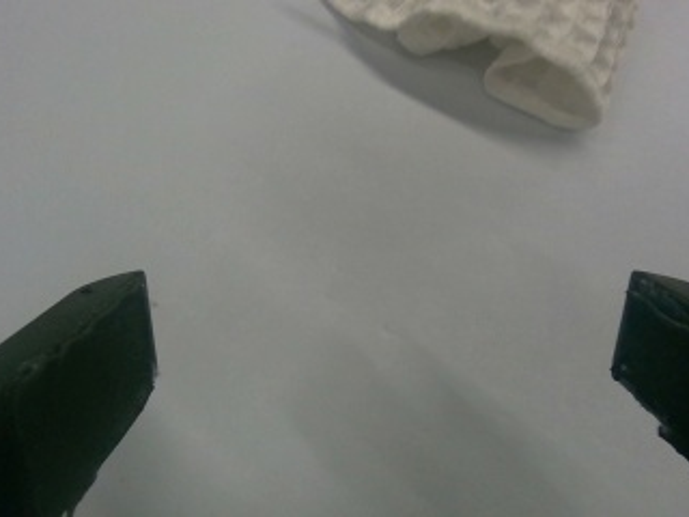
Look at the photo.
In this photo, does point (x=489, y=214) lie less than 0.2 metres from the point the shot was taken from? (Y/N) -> Y.
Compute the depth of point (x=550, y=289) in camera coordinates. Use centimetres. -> 15
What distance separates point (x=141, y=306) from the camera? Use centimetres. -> 8
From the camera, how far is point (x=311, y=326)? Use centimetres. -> 14
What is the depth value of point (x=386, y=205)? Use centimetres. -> 16
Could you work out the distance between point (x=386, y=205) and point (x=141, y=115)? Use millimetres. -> 103
